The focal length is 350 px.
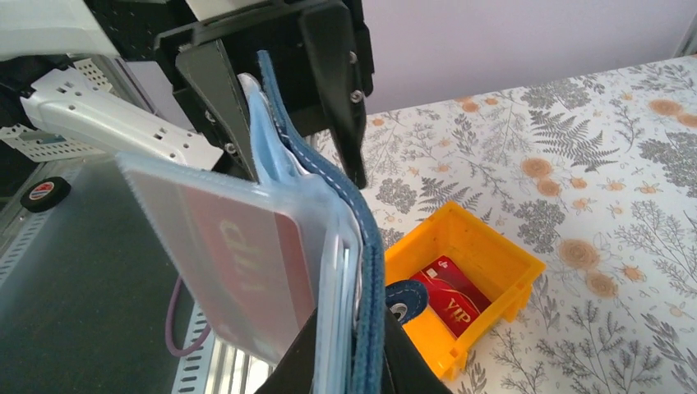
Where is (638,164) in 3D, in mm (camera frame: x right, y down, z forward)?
(395, -49, 478)

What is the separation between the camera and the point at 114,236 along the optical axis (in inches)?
22.38

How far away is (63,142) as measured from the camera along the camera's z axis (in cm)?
71.9

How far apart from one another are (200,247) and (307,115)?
106 mm

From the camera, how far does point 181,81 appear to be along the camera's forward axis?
0.168m

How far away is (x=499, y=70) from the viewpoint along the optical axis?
659 millimetres

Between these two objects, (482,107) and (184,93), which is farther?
(482,107)

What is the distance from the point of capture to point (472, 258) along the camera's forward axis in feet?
1.319

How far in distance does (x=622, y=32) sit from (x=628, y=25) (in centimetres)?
1.1

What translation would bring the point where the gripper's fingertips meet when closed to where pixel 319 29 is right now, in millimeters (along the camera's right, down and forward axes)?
(-15, -105, 51)

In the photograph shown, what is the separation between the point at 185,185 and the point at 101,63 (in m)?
0.709

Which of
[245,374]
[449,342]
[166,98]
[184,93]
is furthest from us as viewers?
[166,98]

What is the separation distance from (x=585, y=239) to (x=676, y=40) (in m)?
0.497

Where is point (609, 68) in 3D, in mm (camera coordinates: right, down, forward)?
(494, -251, 665)

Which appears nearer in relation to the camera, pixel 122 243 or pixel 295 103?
pixel 295 103

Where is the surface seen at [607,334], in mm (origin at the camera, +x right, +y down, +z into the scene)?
(259, 135, 351)

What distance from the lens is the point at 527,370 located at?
1.126ft

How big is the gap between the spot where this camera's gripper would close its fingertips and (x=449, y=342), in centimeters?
30.6

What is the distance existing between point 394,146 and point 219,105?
47.6cm

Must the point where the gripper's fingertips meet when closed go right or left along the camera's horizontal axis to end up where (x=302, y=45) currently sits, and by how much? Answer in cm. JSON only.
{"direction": "left", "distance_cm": 2.4}

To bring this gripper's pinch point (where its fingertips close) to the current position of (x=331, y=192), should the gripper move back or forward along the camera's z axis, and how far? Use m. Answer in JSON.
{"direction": "back", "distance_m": 0.023}

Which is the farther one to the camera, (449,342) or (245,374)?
(245,374)

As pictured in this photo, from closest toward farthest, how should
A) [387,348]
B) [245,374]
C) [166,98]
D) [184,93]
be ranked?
[387,348], [184,93], [245,374], [166,98]

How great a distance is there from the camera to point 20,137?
0.708 metres

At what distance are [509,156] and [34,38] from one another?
1.838 feet

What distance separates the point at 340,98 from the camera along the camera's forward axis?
14.0 cm

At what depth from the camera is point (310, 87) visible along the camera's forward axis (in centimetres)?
18.1
